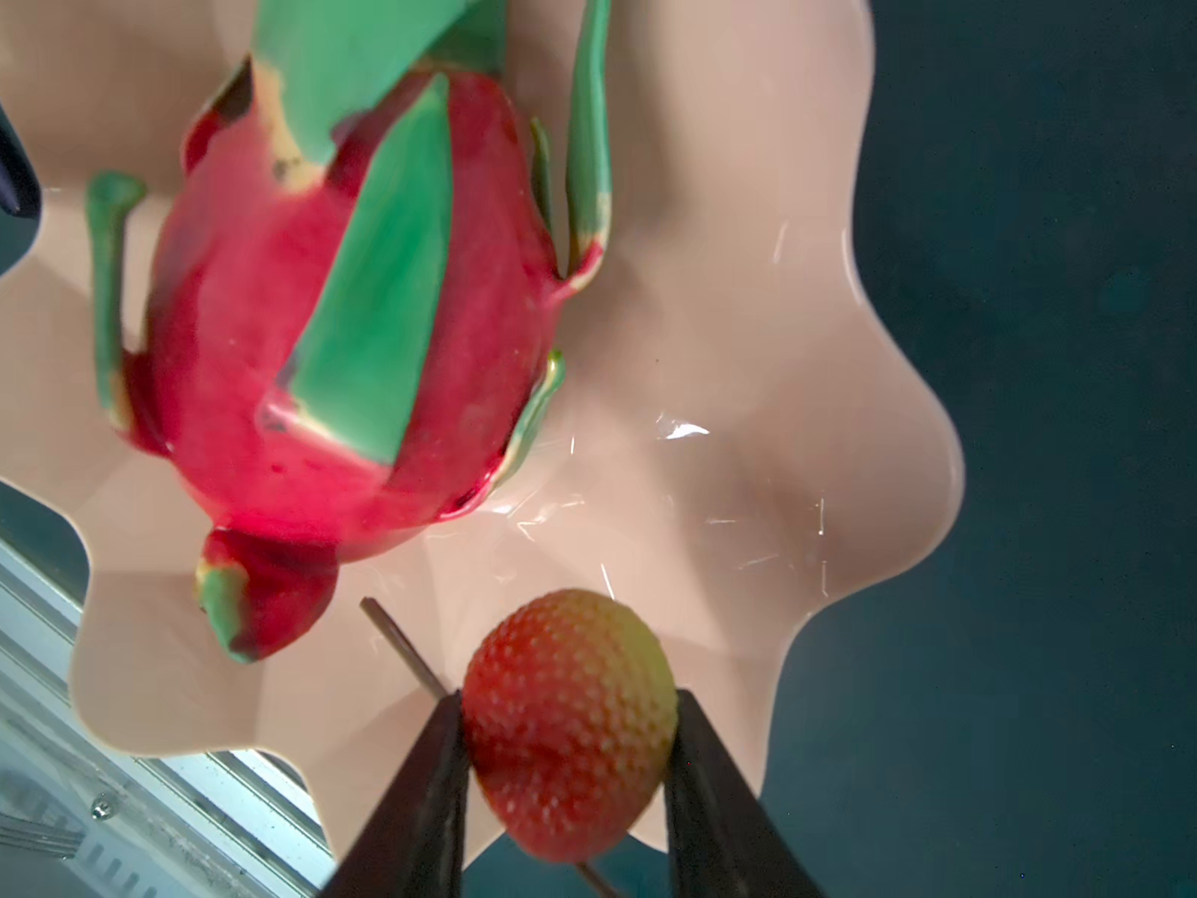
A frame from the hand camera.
Estimate how far the strawberry @ (564,746) lies from the dragon fruit @ (321,327) in the physical scene. Roughly is fine.
=> 7cm
From where the camera stands, is the peach bowl or the dragon fruit closer?
=> the dragon fruit
Estimate how far from the lens the strawberry is. Roughly is fine.
=> 7cm
Could you tell me the width of the strawberry? Roughly is fine.
=> 4cm
